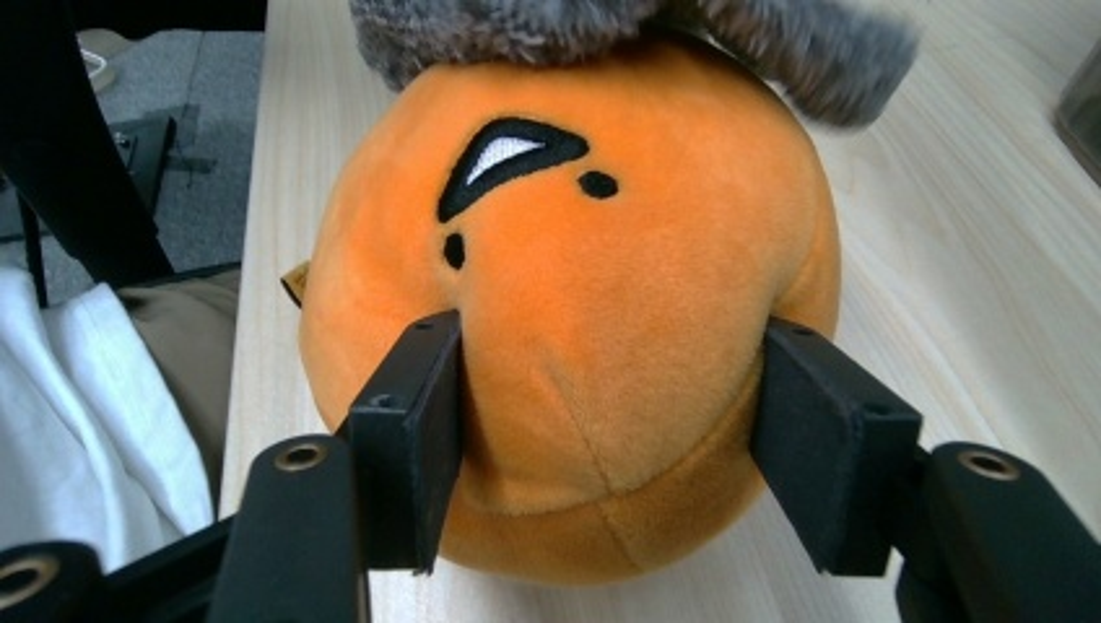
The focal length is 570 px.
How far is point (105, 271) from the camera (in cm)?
44.0
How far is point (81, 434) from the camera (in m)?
0.232
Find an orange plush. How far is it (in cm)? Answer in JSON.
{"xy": [582, 260], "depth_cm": 8.0}
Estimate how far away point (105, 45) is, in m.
1.430
